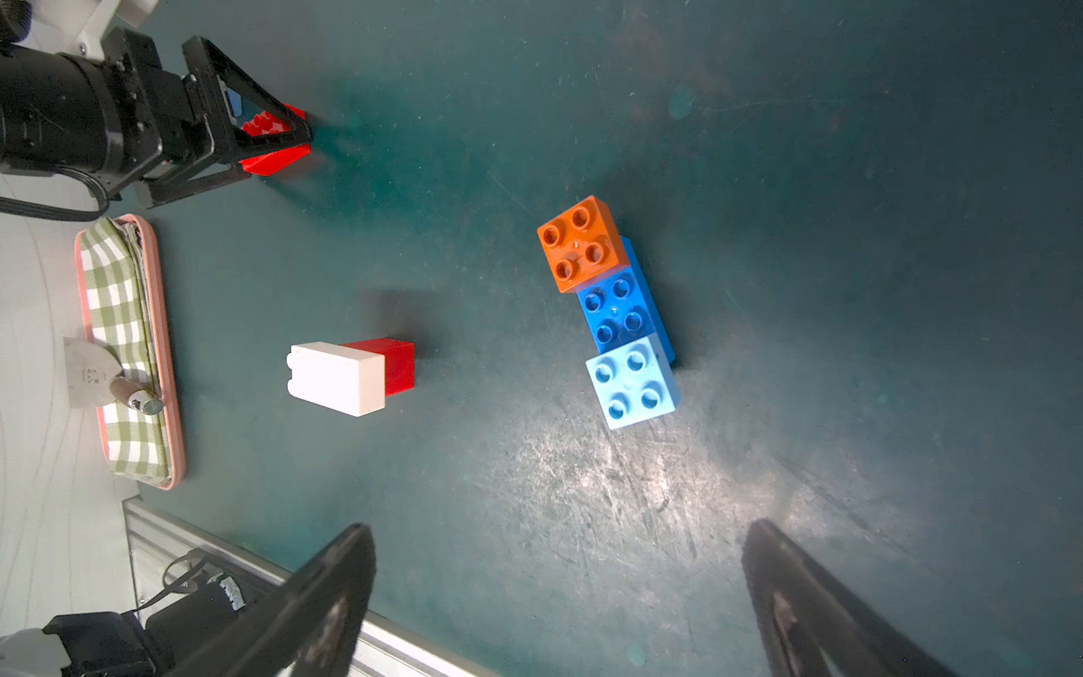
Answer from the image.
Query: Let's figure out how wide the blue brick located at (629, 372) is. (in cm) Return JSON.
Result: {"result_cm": 3.4}
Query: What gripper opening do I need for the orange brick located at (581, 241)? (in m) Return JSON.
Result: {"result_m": 0.034}
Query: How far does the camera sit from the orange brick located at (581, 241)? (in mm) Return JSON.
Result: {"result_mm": 176}
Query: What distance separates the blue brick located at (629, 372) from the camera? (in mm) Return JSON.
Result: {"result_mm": 170}
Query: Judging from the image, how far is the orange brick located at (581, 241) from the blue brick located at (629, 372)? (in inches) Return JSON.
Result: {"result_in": 2.4}
